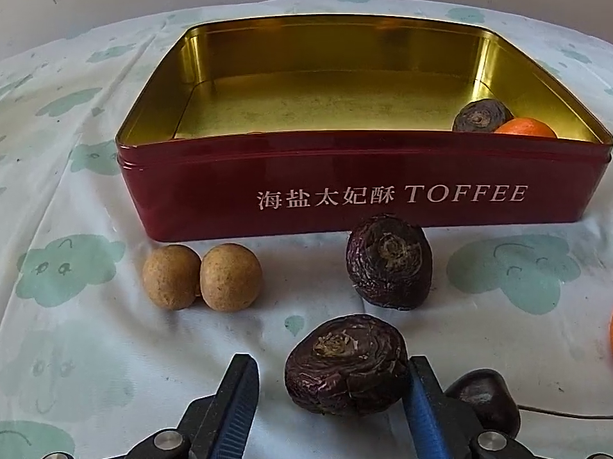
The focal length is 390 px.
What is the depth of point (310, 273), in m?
0.160
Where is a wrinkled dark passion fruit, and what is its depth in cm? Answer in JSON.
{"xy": [481, 116], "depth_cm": 20.4}
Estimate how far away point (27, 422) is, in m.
0.110
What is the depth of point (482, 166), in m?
0.153
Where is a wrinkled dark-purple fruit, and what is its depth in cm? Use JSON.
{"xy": [349, 367], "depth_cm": 10.7}
